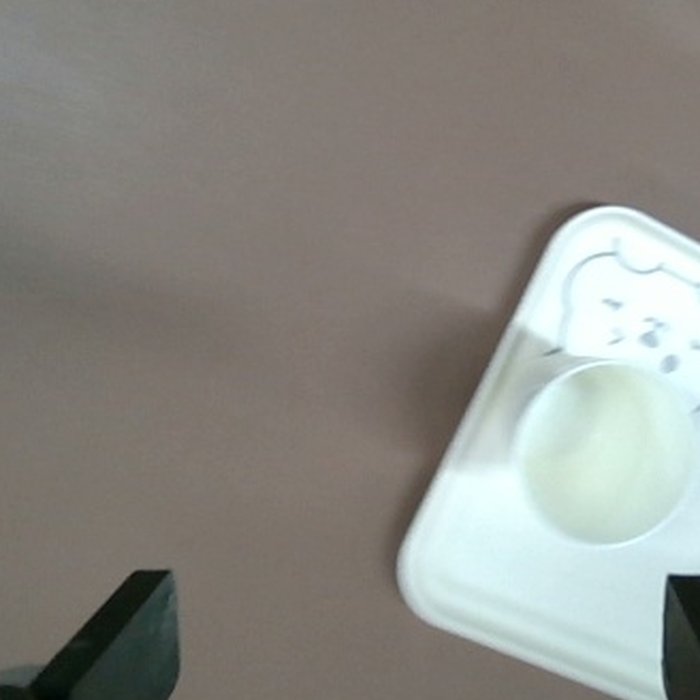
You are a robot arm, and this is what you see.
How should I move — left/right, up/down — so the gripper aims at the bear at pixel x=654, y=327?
100 mm to the right / 30 mm up
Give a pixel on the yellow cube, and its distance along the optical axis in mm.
I don't see any yellow cube in this image.
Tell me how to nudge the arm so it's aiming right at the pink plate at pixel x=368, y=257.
The camera can't see the pink plate from here.
